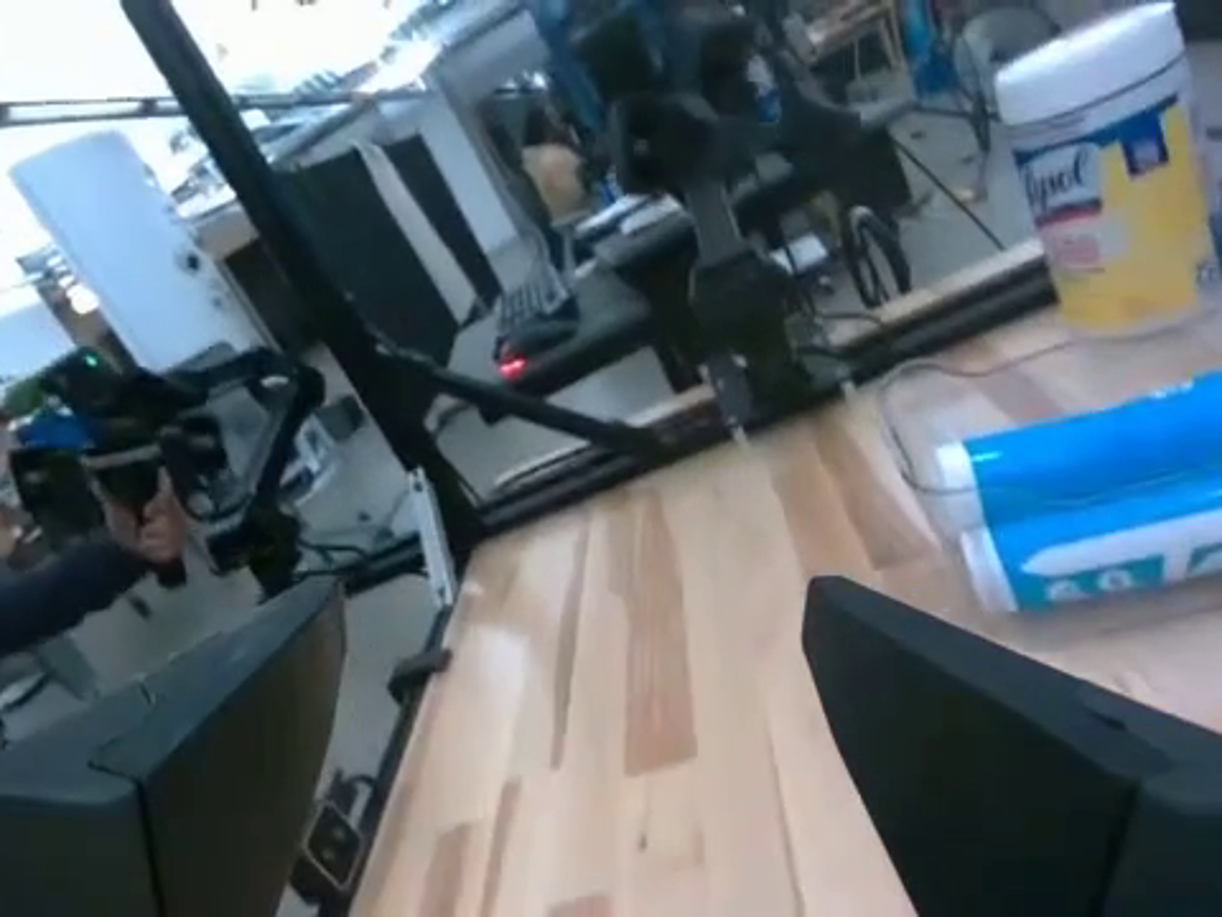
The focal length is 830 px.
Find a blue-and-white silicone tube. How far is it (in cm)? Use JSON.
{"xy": [1210, 523], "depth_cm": 38.0}
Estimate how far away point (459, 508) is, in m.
0.90
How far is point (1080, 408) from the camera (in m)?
0.57
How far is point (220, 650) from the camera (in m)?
0.08
